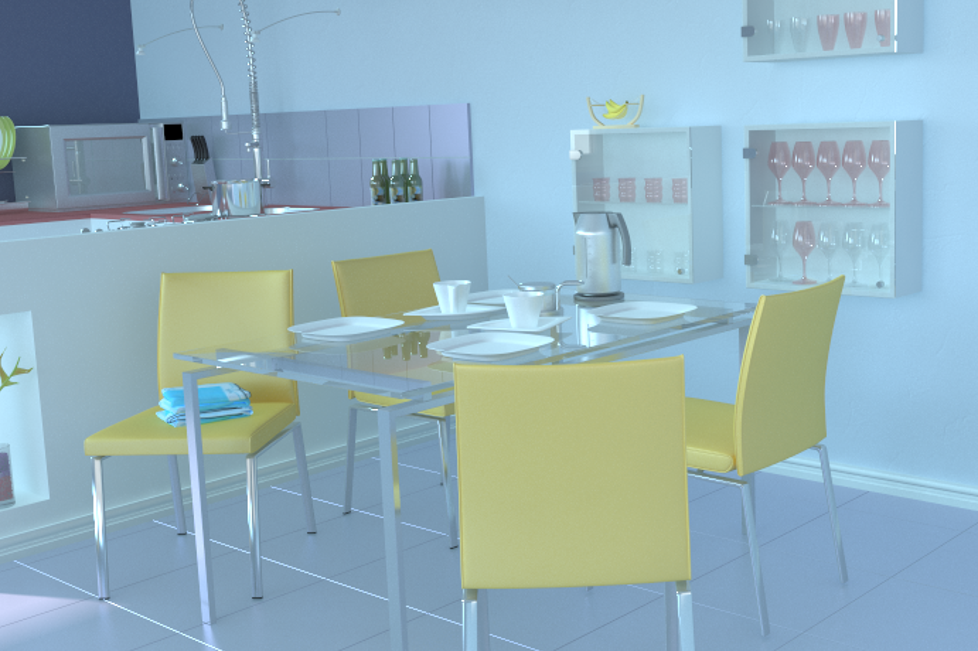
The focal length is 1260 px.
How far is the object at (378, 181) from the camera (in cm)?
433.5
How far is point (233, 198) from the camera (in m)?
3.81
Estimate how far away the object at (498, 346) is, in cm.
254.1
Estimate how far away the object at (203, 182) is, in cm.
535.2
